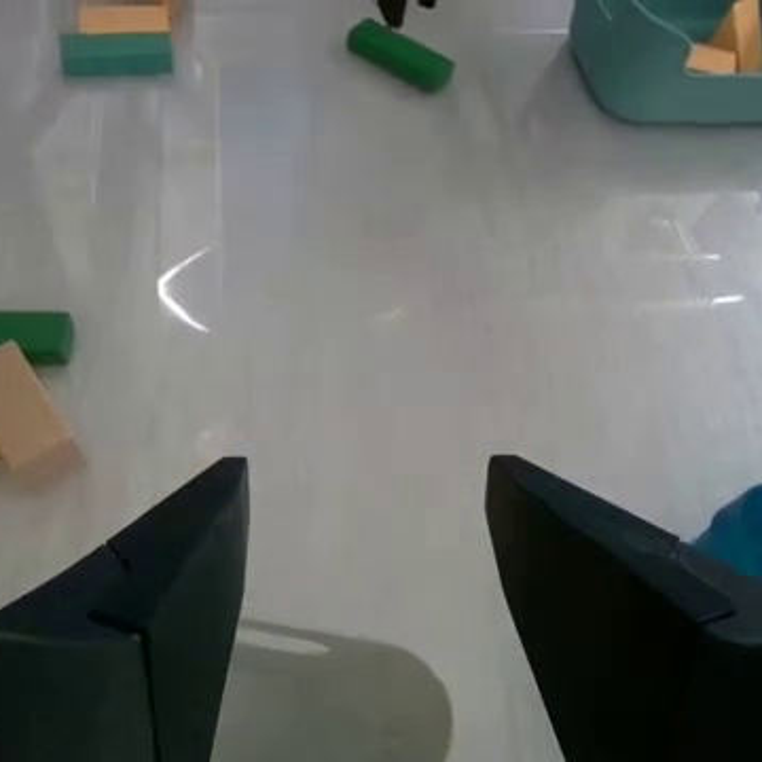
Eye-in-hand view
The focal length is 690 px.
1. Do you need to move left to be aligned with the teal bin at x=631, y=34?
[A] Yes
[B] No
B
2. find the forward offset of the dark green block at x=377, y=43 from the fingertips along the approach axis
[A] 0.132 meters
[B] 0.239 meters
[C] 0.432 meters
C
3. distance from camera to the teal bin?
[A] 0.221 meters
[B] 0.427 meters
[C] 0.827 meters
B
